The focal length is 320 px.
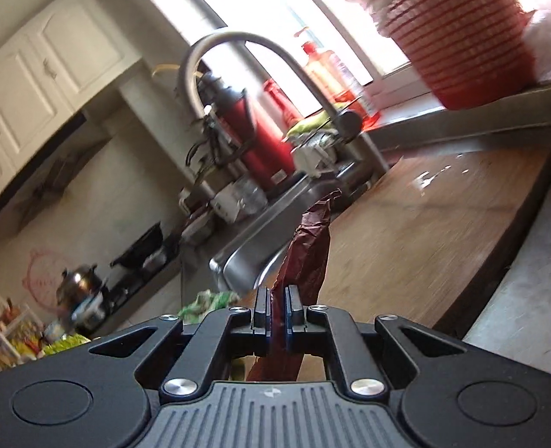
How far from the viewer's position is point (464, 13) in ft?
0.754

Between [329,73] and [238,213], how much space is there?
1.492ft

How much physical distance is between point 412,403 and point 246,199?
825 millimetres

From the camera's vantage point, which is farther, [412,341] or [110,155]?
[110,155]

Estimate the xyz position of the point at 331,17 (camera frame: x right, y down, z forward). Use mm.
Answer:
(119, -452, 576)

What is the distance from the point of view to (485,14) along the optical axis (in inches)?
8.78

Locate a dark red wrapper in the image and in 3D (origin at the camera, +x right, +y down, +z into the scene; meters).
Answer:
[307, 252], at (0.015, 0.013, 0.145)

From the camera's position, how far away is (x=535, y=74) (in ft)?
0.753

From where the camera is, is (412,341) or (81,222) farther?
(81,222)

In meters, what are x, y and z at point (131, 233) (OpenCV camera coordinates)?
(-0.754, 0.048, 1.538)

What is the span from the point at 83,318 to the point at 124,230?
0.541m

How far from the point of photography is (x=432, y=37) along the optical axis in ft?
0.852

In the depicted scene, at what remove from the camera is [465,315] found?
0.162 meters

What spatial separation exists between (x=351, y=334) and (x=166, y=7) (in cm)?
140.1

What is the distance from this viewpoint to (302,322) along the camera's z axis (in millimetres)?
99

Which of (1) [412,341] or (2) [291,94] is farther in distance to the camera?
(2) [291,94]

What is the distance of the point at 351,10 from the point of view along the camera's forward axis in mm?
532

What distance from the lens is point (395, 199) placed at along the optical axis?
1.085ft
